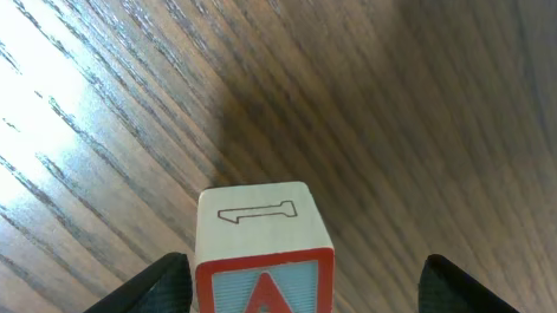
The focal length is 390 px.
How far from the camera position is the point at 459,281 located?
76 millimetres

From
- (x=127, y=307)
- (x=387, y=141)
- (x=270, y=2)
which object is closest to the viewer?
(x=127, y=307)

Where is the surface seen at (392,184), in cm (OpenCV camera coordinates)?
(3.5, 0.9, 11.8)

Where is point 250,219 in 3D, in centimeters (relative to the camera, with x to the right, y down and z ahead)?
(-0.7, 1.5, 9.4)

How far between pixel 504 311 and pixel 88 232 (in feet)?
0.330

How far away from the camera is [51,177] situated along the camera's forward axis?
0.330 ft

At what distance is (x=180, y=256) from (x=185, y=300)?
1.2 cm

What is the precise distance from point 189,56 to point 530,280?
0.152 metres

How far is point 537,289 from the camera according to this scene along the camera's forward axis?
152 mm

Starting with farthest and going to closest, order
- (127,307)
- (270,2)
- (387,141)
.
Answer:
(387,141) > (270,2) > (127,307)

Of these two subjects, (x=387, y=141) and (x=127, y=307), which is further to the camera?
(x=387, y=141)

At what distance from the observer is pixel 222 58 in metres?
0.095

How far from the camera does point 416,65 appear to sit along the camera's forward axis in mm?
103

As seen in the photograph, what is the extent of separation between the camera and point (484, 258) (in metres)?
0.139

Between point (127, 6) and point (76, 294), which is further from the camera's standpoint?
point (76, 294)

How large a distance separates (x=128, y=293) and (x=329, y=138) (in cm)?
6.2

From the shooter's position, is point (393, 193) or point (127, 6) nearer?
point (127, 6)

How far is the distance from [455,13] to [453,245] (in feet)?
0.260

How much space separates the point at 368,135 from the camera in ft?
0.361

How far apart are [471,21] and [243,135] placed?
70mm

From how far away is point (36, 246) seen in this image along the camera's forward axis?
0.354 ft

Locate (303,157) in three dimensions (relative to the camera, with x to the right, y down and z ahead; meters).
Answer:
(0.007, 0.000, 0.110)

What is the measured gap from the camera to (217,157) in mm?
105
